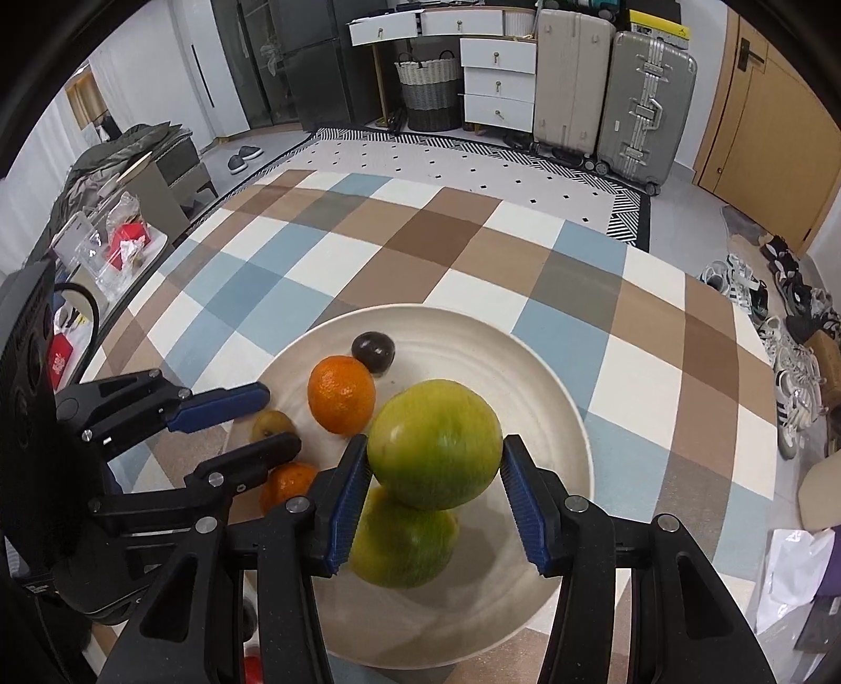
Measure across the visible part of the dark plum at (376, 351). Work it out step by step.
True span ≈ 2.9 cm
Endpoints: (359, 335), (391, 365)
Apparent span = √((391 - 359)² + (365 - 335)²) = 44 px
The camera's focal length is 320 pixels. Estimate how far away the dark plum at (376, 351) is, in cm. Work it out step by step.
Depth = focal length · true span / apparent span = 320 · 2.9 / 44 = 21.1 cm
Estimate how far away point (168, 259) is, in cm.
35.9
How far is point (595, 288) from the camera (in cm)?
26.6
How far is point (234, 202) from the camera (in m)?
0.413
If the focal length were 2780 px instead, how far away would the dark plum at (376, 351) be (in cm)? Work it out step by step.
Depth = focal length · true span / apparent span = 2780 · 2.9 / 44 = 183.2 cm
